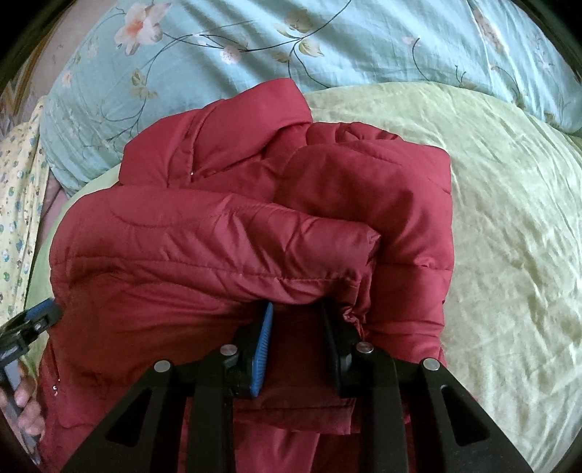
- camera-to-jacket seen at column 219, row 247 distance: 10.3 cm
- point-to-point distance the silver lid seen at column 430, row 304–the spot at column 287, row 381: no silver lid visible
